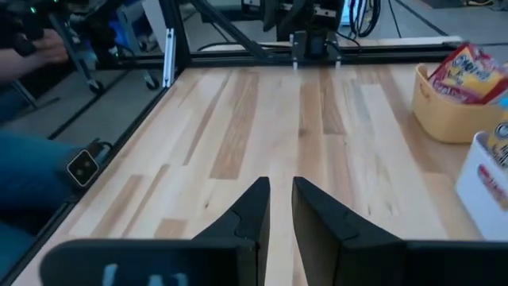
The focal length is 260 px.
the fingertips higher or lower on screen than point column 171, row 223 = higher
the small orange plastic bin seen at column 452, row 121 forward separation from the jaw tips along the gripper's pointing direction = 27 centimetres
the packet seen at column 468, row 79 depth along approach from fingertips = 27 centimetres
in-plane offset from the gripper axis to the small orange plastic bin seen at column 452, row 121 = right 28 centimetres / down 5 centimetres
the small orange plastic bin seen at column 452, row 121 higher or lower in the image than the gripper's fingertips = higher
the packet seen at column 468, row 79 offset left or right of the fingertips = right 28 centimetres
